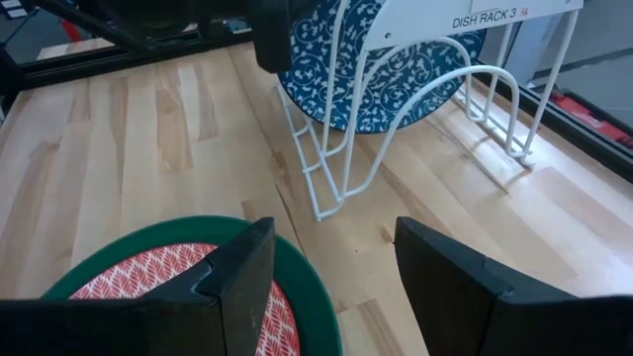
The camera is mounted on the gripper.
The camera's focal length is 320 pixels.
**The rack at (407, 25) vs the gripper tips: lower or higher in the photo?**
Higher.

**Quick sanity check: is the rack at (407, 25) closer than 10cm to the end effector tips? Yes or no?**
No.

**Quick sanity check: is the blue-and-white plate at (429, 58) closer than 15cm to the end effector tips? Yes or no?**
No.

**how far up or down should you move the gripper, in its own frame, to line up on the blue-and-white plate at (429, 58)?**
5.2cm up.

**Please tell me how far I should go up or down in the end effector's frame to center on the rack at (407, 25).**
7.5cm up.

